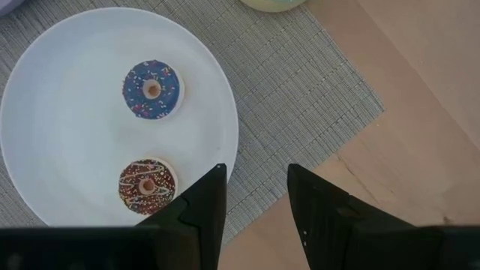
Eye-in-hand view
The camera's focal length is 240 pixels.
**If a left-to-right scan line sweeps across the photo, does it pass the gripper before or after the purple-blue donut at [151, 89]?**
after

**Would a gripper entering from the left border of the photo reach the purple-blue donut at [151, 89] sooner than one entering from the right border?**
yes

